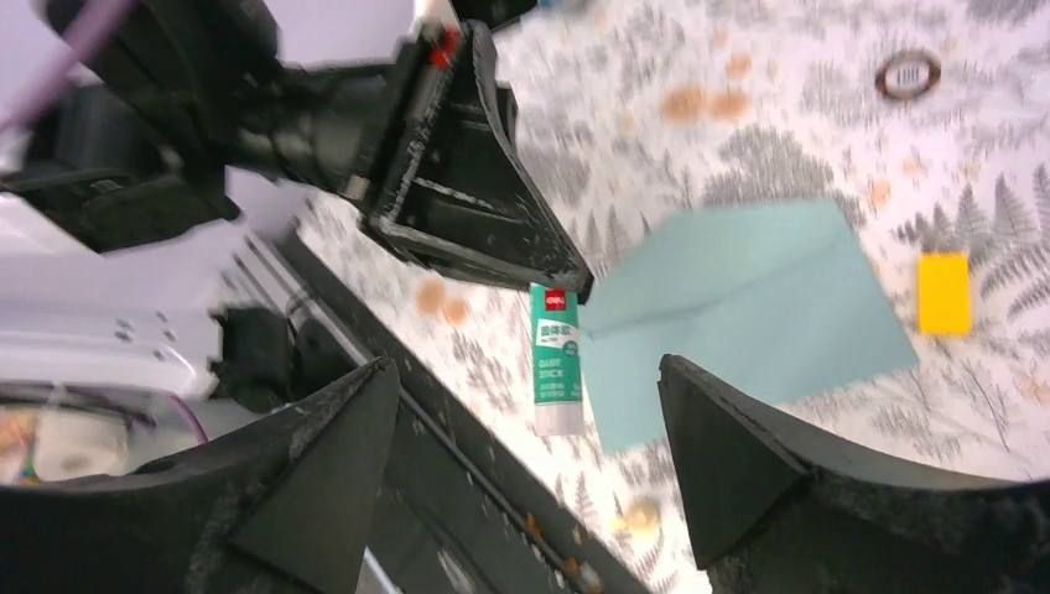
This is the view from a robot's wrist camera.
Question: Need depth of the yellow block from the camera. Round it. Tell me briefly.
Answer: Looks like 13 inches.

Question: The yellow block — how long is it? Round it. Answer in a sentence.
Answer: It comes to about 2 inches.

Question: 1.5 inches of clearance, enough for the green-and-white glue stick? True or false?
Answer: true

Question: How long is the green-and-white glue stick, as best you can tell? Round it. Answer in a sentence.
Answer: I'd say 2 inches.

